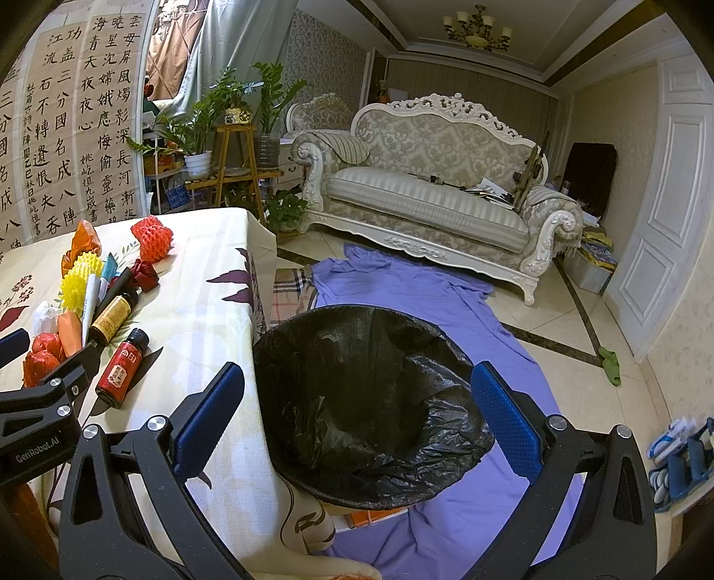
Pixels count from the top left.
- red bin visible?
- No
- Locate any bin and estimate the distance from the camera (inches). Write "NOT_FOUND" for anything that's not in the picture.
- (x=371, y=402), 15.3 in
